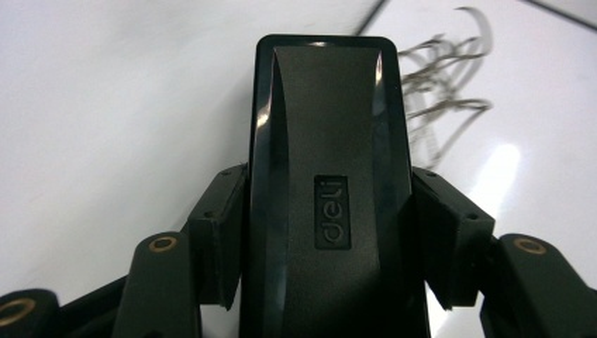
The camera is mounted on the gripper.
Is pixel (x=561, y=113) out past 26 centimetres from the camera?
[A] No
[B] Yes
[A]
which one is more distant the eraser seen at (x=328, y=141) or pixel (x=14, y=93)
[A] the eraser seen at (x=328, y=141)
[B] pixel (x=14, y=93)
[B]
Give the depth of pixel (x=151, y=106) relative to the camera.
[A] 26.4 centimetres
[B] 13.6 centimetres
[B]
For this image, is pixel (x=531, y=234) less than 5 centimetres away from the camera?
[A] No
[B] Yes
[A]
How far is the scribble seen at (x=444, y=90) from me, looking through this camera?
[A] 13.4 centimetres
[B] 25.2 centimetres
[A]
Compare the depth of pixel (x=283, y=211) and pixel (x=202, y=72). Which is farther?
[A] pixel (x=283, y=211)
[B] pixel (x=202, y=72)
[B]
